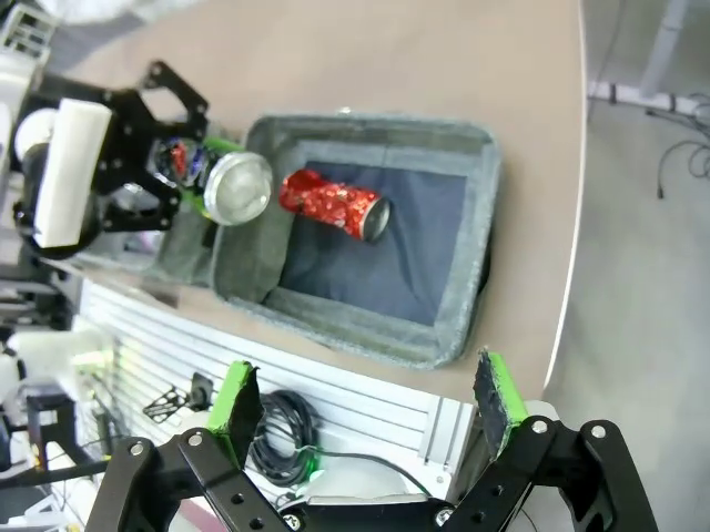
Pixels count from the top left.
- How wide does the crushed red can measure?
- About 1.8in
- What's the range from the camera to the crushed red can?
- About 16.1in
